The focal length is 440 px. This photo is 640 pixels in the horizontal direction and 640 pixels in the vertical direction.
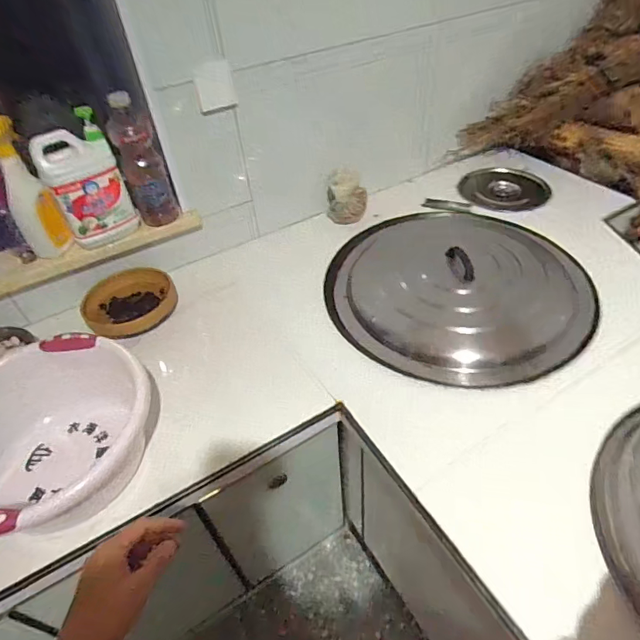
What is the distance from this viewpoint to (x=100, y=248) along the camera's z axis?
0.985m

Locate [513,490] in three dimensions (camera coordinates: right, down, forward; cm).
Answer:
(33.9, 29.9, 76.9)

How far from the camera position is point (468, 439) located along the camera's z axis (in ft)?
2.558

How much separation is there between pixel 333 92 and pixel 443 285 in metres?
0.673

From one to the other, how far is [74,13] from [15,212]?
39.9 centimetres

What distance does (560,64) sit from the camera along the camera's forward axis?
4.396ft

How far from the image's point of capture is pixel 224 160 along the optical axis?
3.500 feet

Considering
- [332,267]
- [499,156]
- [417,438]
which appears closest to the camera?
[417,438]

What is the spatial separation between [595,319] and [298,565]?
1.056m

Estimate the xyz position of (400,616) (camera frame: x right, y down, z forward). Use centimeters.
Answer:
(22.3, 82.1, 122.0)

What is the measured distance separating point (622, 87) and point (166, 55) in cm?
124.6

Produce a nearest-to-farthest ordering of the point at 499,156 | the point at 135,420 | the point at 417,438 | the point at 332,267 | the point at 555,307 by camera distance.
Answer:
1. the point at 135,420
2. the point at 417,438
3. the point at 555,307
4. the point at 332,267
5. the point at 499,156

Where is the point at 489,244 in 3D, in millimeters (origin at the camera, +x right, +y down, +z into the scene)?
(386, -172, 1004)

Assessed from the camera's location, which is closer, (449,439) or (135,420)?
(135,420)

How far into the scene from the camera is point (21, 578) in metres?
0.648

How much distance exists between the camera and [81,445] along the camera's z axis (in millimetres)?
827

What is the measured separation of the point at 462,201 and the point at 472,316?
486 millimetres

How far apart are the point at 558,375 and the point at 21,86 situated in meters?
1.176

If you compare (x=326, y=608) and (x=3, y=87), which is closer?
(x=3, y=87)

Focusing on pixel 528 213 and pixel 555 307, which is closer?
pixel 555 307

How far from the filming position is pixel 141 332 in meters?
0.968

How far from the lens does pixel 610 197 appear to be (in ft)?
4.118

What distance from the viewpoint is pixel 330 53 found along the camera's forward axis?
1.197 metres
